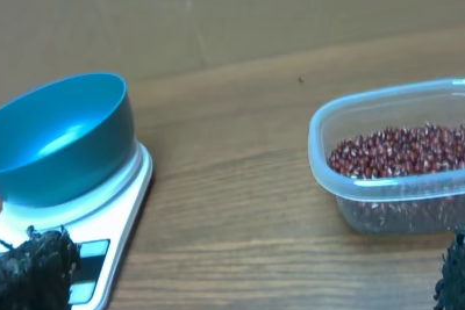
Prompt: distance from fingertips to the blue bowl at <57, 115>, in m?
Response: ~0.420 m

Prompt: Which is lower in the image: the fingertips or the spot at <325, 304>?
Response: the spot at <325, 304>

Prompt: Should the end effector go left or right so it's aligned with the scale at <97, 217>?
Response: left

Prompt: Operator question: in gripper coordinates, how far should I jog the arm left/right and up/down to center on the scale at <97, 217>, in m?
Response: 0.157 m left and 0.161 m down

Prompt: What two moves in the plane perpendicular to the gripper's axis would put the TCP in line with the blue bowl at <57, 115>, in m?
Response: 0.244 m left and 0.113 m down

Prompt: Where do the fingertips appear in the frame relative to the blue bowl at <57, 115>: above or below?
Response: below

